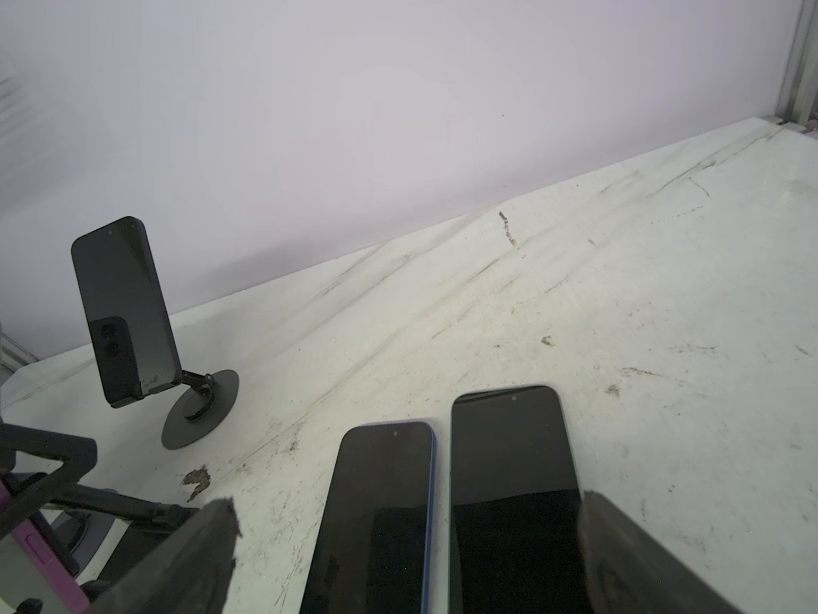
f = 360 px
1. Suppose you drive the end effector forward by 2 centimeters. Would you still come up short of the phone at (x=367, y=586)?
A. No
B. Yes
B. Yes
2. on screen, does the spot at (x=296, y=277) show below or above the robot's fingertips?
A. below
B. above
B. above
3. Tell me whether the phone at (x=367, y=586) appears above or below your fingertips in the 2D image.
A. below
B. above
A. below
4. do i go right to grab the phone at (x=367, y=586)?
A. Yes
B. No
B. No
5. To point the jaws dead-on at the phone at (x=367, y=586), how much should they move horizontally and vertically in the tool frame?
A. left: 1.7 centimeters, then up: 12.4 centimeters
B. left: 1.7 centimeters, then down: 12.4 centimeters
B. left: 1.7 centimeters, then down: 12.4 centimeters
